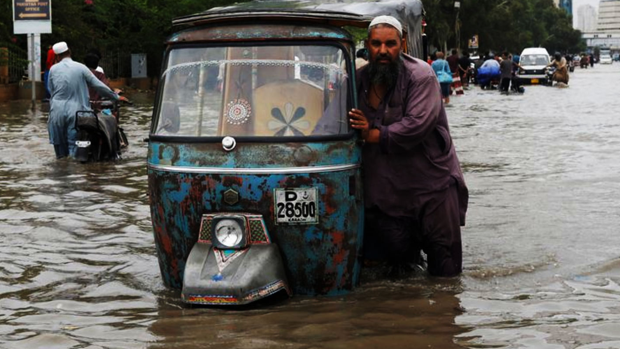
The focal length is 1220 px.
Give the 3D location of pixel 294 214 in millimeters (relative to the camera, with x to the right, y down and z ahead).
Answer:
(-88, 229, 6997)

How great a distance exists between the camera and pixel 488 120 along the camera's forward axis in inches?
1024

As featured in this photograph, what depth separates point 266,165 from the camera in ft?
22.9

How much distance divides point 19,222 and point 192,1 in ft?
132

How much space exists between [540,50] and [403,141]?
47258 mm

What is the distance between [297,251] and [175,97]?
1.19 meters

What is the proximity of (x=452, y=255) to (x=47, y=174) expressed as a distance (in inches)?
321

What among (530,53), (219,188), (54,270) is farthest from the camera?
(530,53)

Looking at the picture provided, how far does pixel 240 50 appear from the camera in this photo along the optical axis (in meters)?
7.26

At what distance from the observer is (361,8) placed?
15.5 m

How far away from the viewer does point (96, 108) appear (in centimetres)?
1674

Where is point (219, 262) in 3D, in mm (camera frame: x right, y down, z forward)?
(-518, 504, 6994)

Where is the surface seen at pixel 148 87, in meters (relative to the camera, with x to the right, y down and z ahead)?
(-6.67, -3.61, 50.59)

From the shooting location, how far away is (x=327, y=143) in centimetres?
703

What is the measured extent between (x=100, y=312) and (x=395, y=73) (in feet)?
7.48

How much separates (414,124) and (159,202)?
1.59 m

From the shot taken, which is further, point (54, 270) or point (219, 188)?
point (54, 270)

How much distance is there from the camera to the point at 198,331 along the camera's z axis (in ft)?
21.8

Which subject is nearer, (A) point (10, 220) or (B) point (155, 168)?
(B) point (155, 168)

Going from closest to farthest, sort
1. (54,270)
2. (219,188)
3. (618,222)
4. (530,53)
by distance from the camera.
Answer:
(219,188) < (54,270) < (618,222) < (530,53)

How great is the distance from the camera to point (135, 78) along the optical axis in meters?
49.2

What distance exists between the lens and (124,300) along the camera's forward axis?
7658 millimetres

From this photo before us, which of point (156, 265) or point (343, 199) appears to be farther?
point (156, 265)
